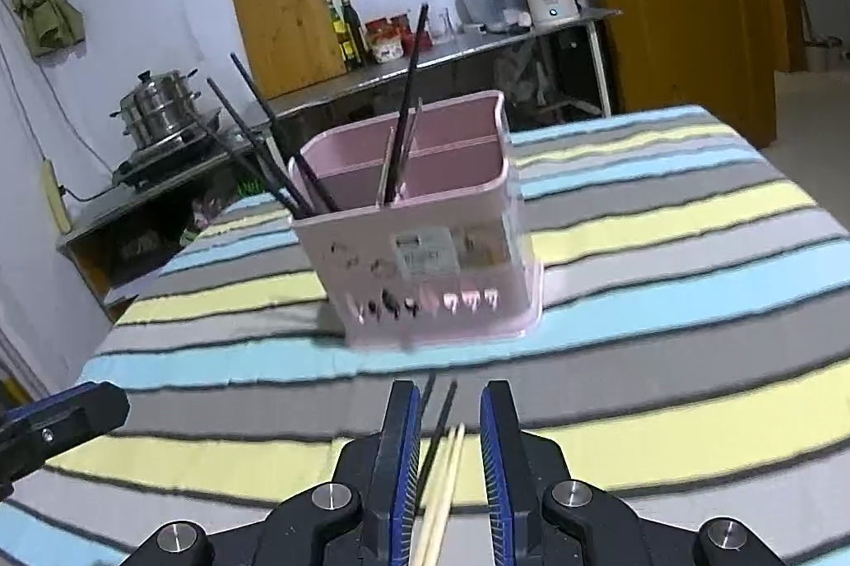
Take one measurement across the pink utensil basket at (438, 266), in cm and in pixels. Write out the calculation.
Real span ≈ 14.1 cm
Opposite edges: (309, 257), (519, 209)
Span in pixels = sqrt((519 - 309)^2 + (257 - 209)^2) = 215 px
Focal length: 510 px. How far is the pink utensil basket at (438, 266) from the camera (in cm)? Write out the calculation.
Distance from the camera = focal length * real span / span in pixels = 510 * 14.1 / 215 = 33.4 cm
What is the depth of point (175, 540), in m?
0.064
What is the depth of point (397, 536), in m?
0.073
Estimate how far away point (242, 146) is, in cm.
125.8
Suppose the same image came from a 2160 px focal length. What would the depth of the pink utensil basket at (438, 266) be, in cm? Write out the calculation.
Distance from the camera = focal length * real span / span in pixels = 2160 * 14.1 / 215 = 141.7 cm
